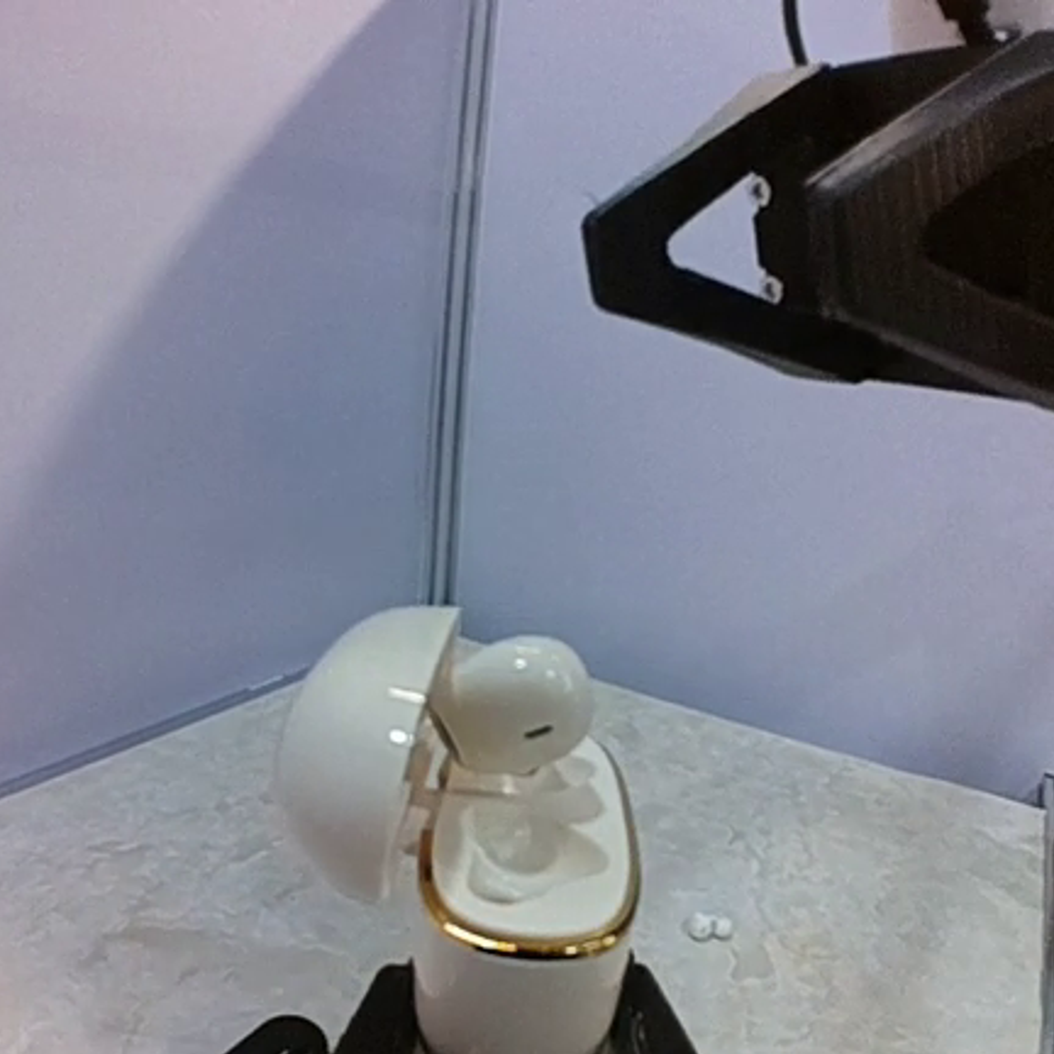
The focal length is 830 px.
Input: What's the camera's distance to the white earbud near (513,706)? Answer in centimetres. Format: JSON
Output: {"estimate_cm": 8.8}
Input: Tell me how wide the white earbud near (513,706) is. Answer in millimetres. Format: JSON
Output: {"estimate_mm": 17}
